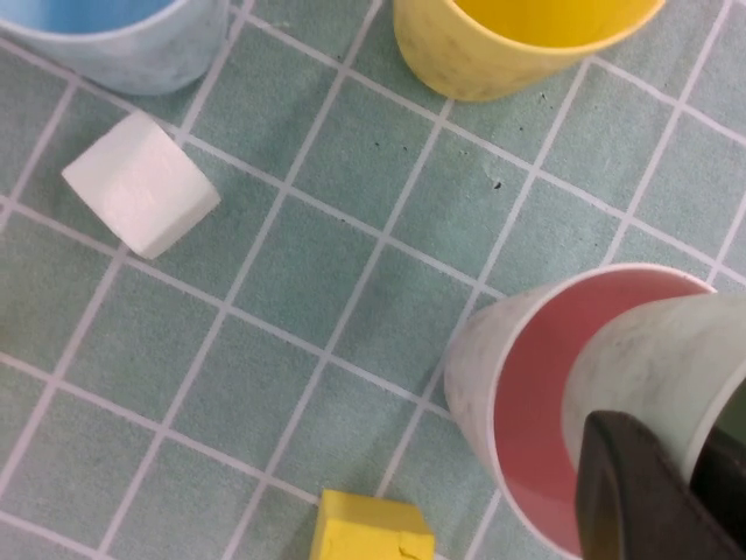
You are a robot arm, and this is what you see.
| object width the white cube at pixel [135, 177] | 4.0 centimeters |
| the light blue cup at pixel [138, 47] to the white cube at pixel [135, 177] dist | 4.7 centimeters |
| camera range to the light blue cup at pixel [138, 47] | 20.2 centimeters |
